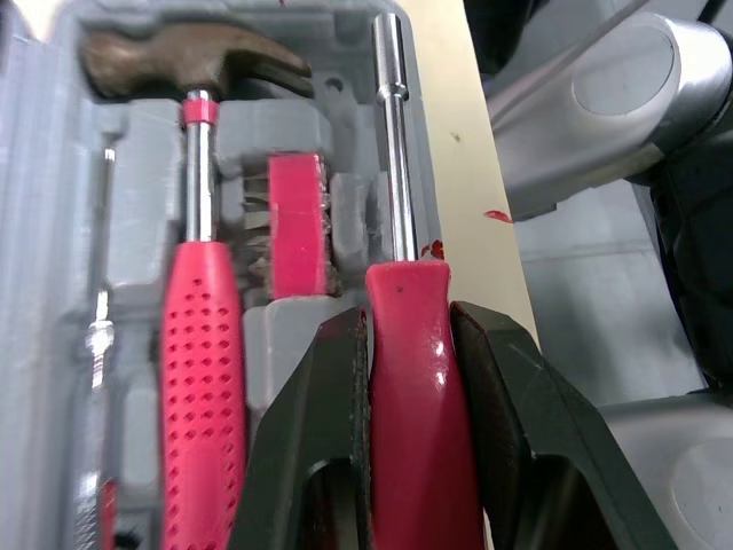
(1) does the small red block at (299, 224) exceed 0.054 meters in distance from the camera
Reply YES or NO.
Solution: YES
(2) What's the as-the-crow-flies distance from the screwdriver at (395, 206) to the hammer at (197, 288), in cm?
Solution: 5.9 centimeters
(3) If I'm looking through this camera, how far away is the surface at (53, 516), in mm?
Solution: 110 millimeters
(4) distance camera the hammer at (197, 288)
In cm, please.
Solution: 12.5 centimeters
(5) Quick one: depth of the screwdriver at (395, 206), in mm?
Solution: 124 millimeters
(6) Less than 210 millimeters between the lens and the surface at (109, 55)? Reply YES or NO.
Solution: YES
